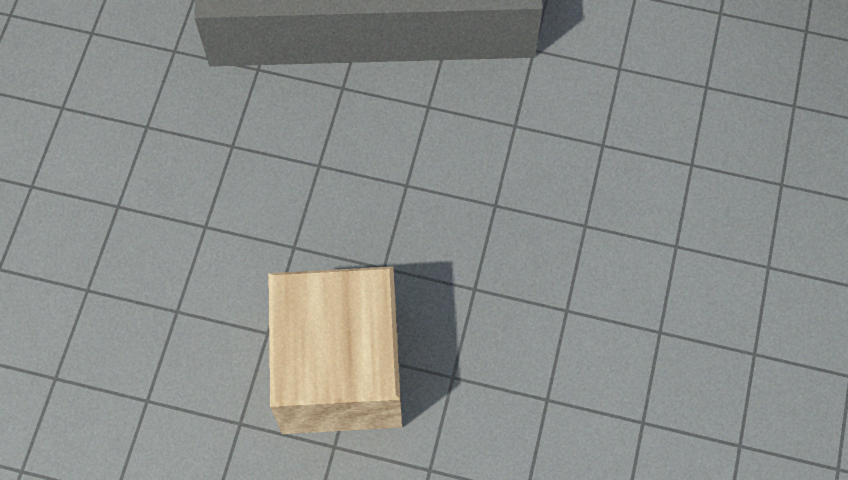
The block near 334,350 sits 0.340m from the camera.
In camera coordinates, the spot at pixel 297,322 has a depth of 0.343m.
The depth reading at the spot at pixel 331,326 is 0.342m.
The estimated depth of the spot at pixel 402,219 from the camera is 0.388m.
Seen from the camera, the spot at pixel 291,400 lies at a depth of 0.335m.
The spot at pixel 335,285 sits 0.346m from the camera.
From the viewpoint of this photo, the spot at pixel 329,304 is 0.344m away.
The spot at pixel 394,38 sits 0.395m from the camera.
